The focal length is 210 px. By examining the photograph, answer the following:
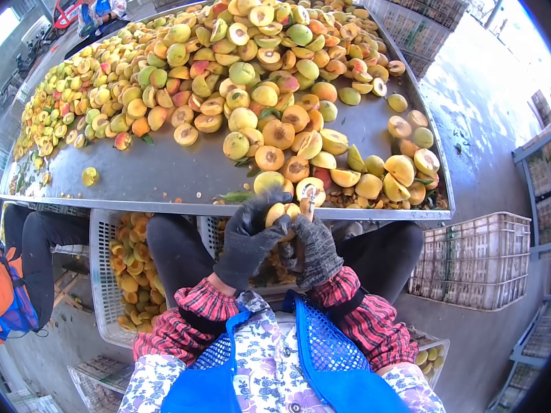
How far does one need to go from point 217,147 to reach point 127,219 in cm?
48.3

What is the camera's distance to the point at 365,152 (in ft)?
1.591

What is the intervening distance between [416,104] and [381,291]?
1.831 feet

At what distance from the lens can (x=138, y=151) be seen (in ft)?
1.593

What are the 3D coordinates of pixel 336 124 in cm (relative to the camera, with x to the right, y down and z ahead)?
(16.0, -21.2, 50.6)

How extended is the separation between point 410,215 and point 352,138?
0.777ft

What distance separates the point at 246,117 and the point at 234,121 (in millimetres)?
30

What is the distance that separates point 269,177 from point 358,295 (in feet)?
0.888

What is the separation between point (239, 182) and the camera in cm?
46.0

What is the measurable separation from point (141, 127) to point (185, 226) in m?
0.317

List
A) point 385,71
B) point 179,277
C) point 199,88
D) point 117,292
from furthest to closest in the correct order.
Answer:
point 117,292
point 385,71
point 199,88
point 179,277

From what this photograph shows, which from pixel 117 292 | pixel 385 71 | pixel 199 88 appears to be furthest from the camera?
pixel 117 292

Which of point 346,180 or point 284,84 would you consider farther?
point 284,84

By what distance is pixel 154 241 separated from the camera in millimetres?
377

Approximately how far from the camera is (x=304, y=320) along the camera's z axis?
264mm

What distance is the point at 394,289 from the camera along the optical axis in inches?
15.15

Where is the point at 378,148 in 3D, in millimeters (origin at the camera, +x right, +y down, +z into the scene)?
(270, -148, 490)

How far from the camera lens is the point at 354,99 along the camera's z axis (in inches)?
19.94

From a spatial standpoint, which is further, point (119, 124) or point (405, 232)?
point (119, 124)

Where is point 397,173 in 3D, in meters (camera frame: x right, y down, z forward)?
(0.259, -0.068, 0.391)

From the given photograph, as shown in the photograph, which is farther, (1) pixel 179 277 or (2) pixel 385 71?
(2) pixel 385 71

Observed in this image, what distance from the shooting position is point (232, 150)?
1.457 ft

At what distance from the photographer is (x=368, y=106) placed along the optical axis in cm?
52.2
